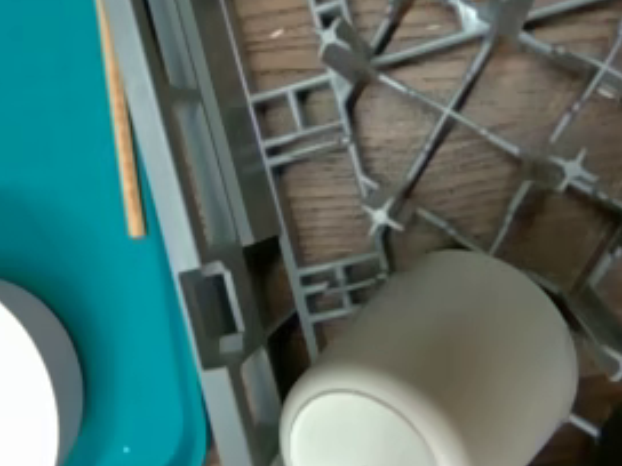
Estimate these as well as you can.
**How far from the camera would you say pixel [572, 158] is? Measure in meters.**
around 0.283m

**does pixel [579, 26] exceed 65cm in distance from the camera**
no

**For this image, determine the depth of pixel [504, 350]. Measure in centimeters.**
around 21.2cm

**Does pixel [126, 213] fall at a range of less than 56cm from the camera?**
yes

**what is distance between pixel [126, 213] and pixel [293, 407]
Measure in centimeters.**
around 14.0cm

